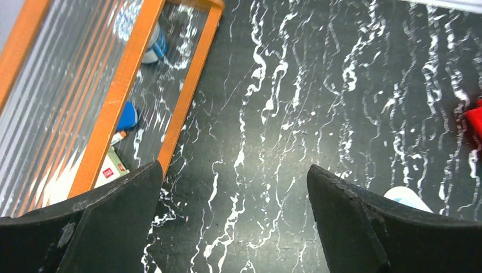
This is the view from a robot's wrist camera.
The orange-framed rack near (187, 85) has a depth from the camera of 16.3 inches.
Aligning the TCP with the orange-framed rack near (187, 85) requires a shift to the left.
